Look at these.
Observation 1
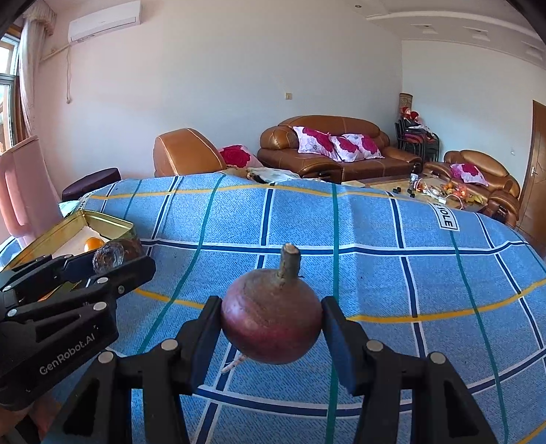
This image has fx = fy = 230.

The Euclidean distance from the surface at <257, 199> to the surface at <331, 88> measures 316.9 centimeters.
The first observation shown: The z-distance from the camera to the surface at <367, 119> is 315.7 centimeters.
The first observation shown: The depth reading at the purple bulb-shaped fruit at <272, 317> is 8.9 centimeters.
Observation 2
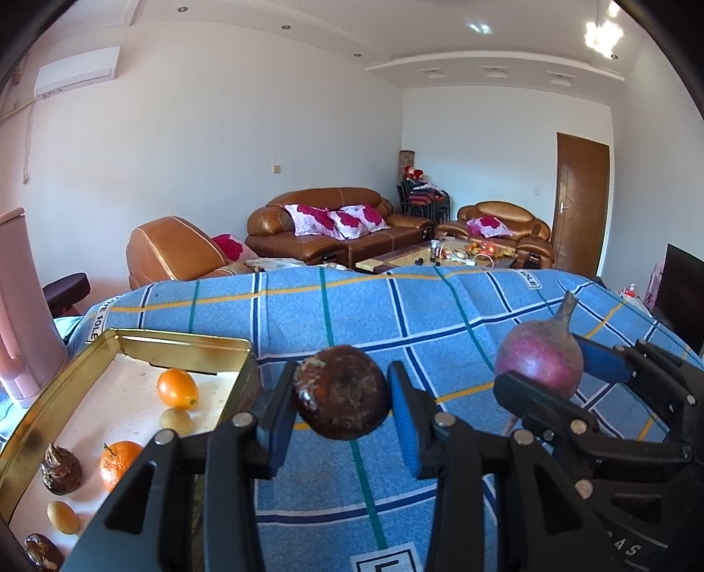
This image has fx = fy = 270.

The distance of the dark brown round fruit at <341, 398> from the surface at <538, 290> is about 37.5 centimeters.
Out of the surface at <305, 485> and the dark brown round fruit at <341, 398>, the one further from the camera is the surface at <305, 485>.
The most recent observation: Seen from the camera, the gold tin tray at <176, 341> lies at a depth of 22.5 centimeters.
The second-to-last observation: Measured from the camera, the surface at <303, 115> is 270.6 centimeters away.
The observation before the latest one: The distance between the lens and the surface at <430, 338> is 14.1 centimeters.
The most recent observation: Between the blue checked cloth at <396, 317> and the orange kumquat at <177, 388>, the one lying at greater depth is the blue checked cloth.
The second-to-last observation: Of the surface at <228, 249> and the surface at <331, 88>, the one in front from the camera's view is the surface at <228, 249>.
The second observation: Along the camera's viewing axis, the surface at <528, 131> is 262.5 centimeters out.
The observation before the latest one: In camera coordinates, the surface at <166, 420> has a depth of 3.5 centimeters.
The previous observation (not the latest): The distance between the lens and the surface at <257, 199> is 26.7 centimeters.
